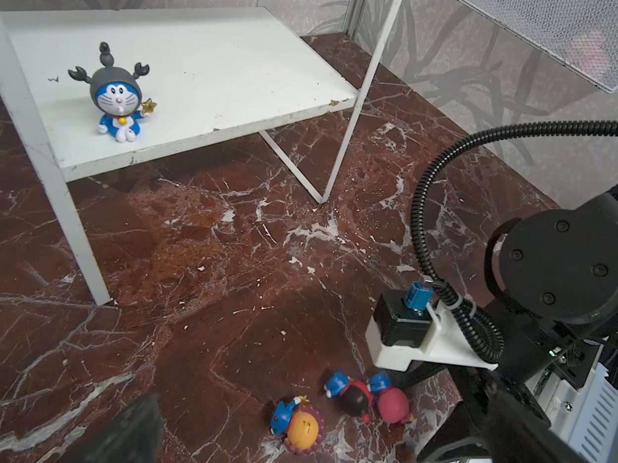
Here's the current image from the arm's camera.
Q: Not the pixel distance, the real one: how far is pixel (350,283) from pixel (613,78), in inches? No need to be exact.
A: About 20 inches
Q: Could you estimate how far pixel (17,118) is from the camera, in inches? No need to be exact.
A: About 7 inches
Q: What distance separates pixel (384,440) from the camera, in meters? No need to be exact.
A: About 0.32 meters
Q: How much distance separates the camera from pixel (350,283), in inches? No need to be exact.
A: About 16 inches
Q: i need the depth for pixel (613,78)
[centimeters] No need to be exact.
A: About 49 centimeters
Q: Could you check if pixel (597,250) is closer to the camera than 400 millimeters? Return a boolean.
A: True
